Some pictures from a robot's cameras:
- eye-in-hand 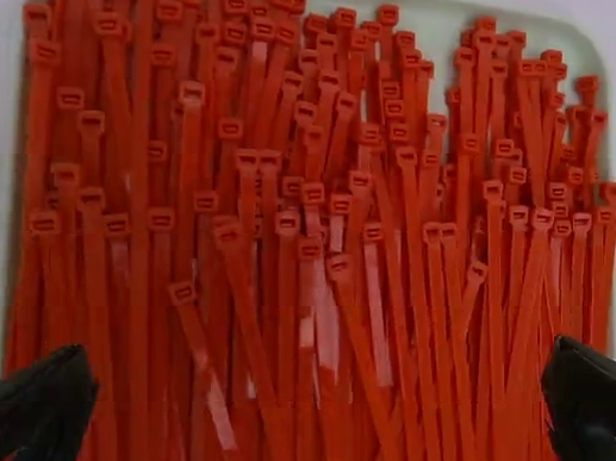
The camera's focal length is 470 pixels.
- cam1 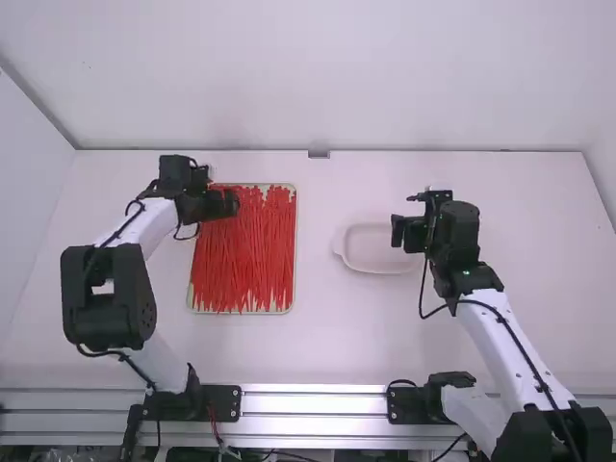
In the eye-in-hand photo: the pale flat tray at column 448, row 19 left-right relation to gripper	right
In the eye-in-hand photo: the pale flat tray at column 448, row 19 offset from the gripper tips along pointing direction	16.5 centimeters
